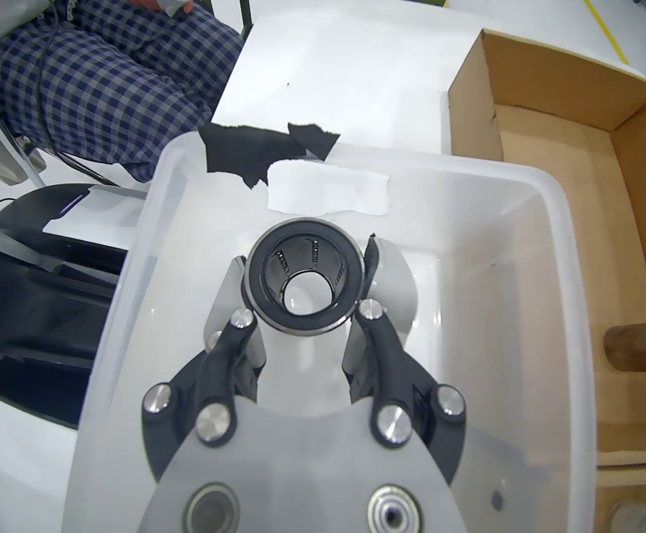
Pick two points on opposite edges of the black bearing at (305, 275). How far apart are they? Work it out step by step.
Actual span: about 5.3 cm
Edge pixels: (269, 325), (340, 228)
Apparent span = sqrt((340 - 269)^2 + (325 - 228)^2) = 120 px
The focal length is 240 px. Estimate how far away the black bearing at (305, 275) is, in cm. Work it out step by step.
Distance from the camera = focal length * actual span / apparent span = 240 * 5.3 / 120 = 10.6 cm
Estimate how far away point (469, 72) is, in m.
0.200
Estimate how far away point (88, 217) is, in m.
0.463
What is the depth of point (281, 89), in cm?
25.8
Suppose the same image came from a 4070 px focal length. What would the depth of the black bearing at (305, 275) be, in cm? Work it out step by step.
Distance from the camera = focal length * actual span / apparent span = 4070 * 5.3 / 120 = 179.8 cm
